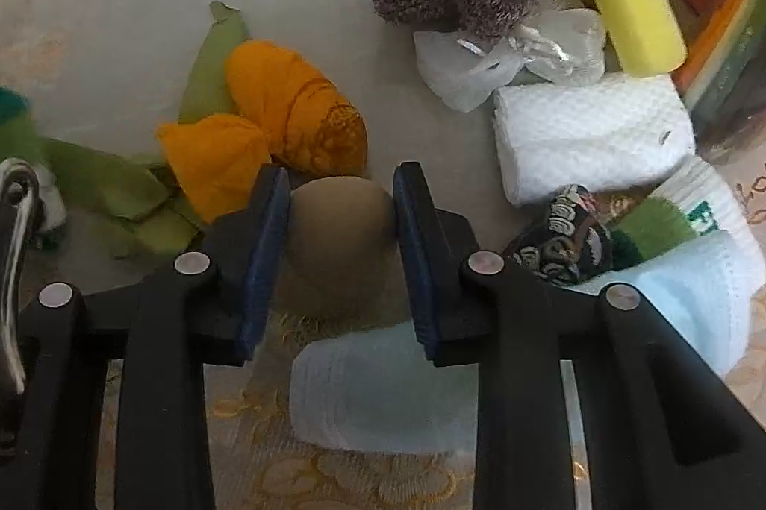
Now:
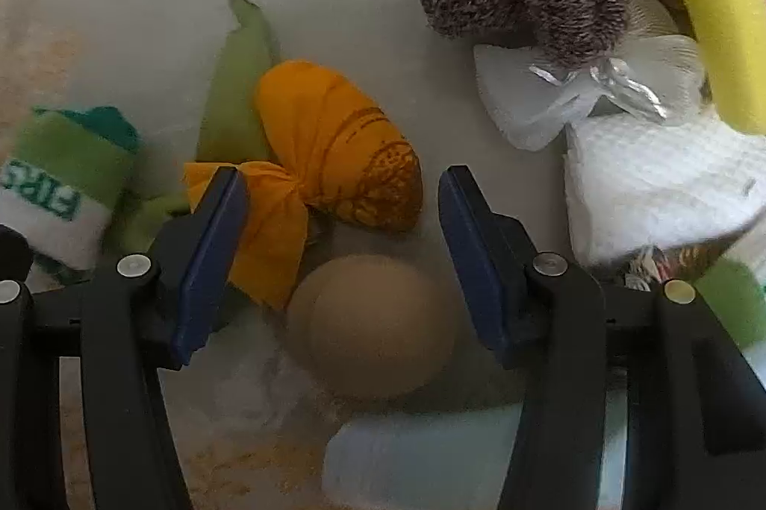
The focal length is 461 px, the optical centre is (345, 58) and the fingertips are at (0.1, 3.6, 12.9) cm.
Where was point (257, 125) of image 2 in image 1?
[228, 91]
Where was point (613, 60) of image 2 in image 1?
[525, 28]
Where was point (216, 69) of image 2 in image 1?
[195, 62]
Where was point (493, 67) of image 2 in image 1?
[429, 44]
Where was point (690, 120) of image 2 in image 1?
[602, 81]
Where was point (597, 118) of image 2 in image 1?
[521, 86]
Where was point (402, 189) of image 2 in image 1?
[353, 138]
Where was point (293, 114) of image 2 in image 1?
[262, 77]
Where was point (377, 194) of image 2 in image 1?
[332, 143]
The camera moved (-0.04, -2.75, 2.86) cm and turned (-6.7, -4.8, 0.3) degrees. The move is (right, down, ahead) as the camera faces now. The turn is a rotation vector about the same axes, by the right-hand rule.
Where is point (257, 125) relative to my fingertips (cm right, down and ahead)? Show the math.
In image 1: (228, 91)
Lens distortion: small
Corrected for the turn = (228, 91) rotated by (6.7, 4.8, -0.3) degrees = (269, 37)
Parallax in y = 37 - 125 = -88 px
Pixels from centre = 37 - 58 = -21 px
Depth = (focal length * move down - pixels from centre * move ahead) / parallax = (461 * (-2.75) - (-21) * 2.86) / (-88) = (-1267.75 - (-60.06)) / (-88) = -1207.69 / (-88) = 13.7 cm
Right of the camera = (x - centre x) * depth / focal length = (257 - 345) * 13.7 / 461 = -2.6 cm
Down from the camera = (y - centre y) * depth / focal length = (125 - 58) * 13.7 / 461 = 2.0 cm
Offset = (right, down, depth) - fingertips = (-2.6, 2.0, 13.7) - (0.1, 3.6, 12.9) = (-2.7, -1.6, 0.8) cm
Would closing now pinch that exact spot? maybe
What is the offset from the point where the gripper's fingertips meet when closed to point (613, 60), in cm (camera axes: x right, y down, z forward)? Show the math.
In image 1: (525, 28)
Lens distortion: large, but it mostly cancels out here
Corrected for the turn = (525, 28) rotated by (6.7, 4.8, -0.3) degrees = (574, -30)
Parallax in y = -30 - 60 = -90 px
Pixels from centre = -30 - 58 = -88 px
Depth = (focal length * move down - pixels from centre * move ahead) / parallax = (461 * (-2.75) - (-88) * 2.86) / (-90) = (-1267.75 - (-251.68)) / (-90) = -1016.07 / (-90) = 11.3 cm
Right of the camera ≈ 7.5 cm
Down from the camera ≈ 0.0 cm
Offset = (right, down, depth) - fingertips = (7.5, 0.0, 11.3) - (0.1, 3.6, 12.9) = (7.4, -3.6, -1.6) cm
Would closing now pinch that exact spot? no
